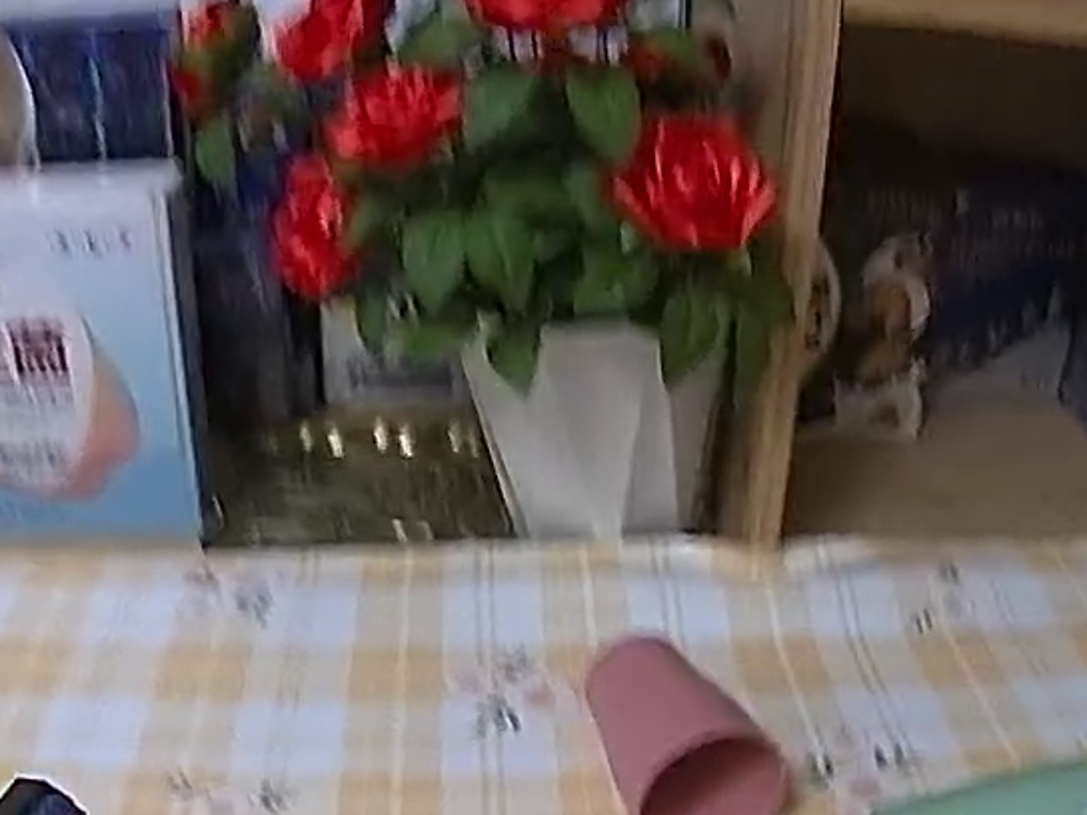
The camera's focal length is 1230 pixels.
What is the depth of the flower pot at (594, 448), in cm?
73.9
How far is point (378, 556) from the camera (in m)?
0.748
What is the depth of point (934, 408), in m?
1.021
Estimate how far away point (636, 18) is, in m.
0.577
